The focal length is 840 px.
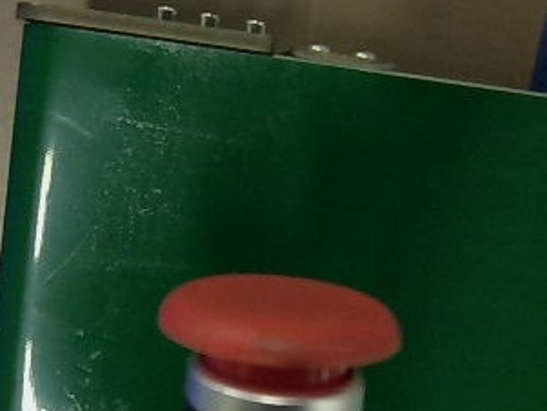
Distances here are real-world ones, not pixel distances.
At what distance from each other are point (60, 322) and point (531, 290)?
0.515ft

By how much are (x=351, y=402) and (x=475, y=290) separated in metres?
0.16

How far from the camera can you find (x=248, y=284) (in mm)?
160

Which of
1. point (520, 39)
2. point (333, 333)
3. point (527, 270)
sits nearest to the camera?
point (333, 333)

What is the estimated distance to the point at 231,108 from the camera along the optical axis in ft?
0.88

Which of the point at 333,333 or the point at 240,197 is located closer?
the point at 333,333

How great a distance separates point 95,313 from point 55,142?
0.06 metres

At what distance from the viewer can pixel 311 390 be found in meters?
0.14

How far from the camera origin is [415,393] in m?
0.29

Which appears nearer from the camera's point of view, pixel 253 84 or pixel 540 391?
pixel 253 84

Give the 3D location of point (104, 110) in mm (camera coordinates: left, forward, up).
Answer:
(54, 265, 30)

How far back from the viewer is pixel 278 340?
5.36 inches

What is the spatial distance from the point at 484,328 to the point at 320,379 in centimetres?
16.2

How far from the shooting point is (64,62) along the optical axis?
10.29 inches

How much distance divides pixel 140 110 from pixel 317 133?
57 mm

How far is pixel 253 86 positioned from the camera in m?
0.27

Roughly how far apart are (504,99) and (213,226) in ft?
0.33

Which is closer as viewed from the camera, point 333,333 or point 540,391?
point 333,333

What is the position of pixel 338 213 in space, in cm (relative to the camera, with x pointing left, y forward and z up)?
(-2.1, 27.8, -0.3)

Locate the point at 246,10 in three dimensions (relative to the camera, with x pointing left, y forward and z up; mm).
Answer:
(11, 331, 76)

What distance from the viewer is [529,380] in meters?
0.29

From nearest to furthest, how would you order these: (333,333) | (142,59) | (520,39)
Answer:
(333,333), (142,59), (520,39)

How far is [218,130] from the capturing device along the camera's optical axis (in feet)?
0.89
